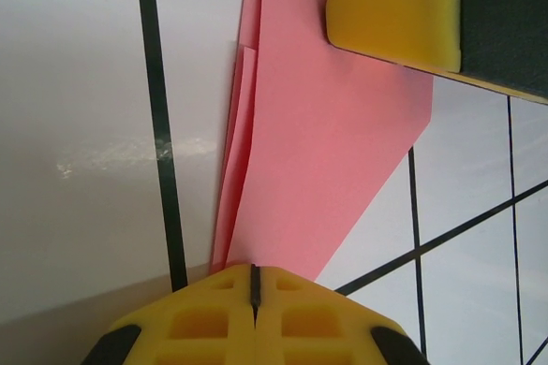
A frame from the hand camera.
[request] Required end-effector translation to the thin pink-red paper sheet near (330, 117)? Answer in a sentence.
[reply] Measured from the fingertips in the gripper frame, the thin pink-red paper sheet near (330, 117) lies 2.3 cm right, 3.0 cm up and 3.9 cm forward.
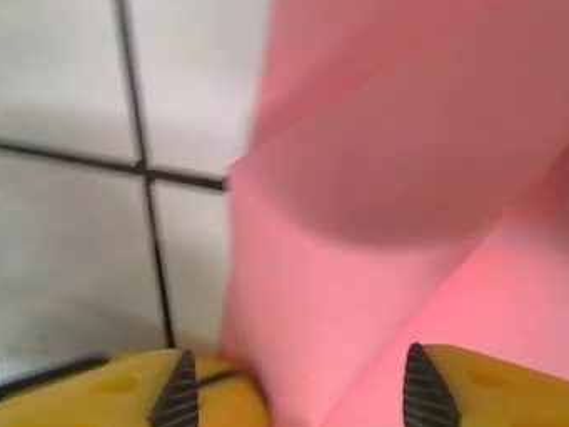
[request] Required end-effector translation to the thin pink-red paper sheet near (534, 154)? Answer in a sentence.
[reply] Measured from the fingertips in the gripper frame, the thin pink-red paper sheet near (534, 154) lies 3.7 cm right, 2.3 cm up and 2.5 cm forward.
